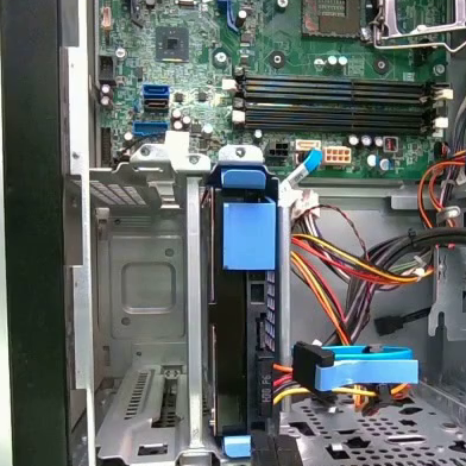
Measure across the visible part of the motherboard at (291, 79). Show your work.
Actual span: about 24.0 cm
Edge pixels: (98, 79), (445, 79)
Span in pixels = 445 - 98 = 347 px
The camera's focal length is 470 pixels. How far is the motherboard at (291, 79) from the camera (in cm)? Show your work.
Depth = focal length * actual span / span in pixels = 470 * 24.0 / 347 = 32.5 cm
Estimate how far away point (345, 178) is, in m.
0.335
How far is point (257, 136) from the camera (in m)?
0.311
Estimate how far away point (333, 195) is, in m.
0.339
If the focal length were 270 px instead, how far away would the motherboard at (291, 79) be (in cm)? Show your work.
Depth = focal length * actual span / span in pixels = 270 * 24.0 / 347 = 18.7 cm
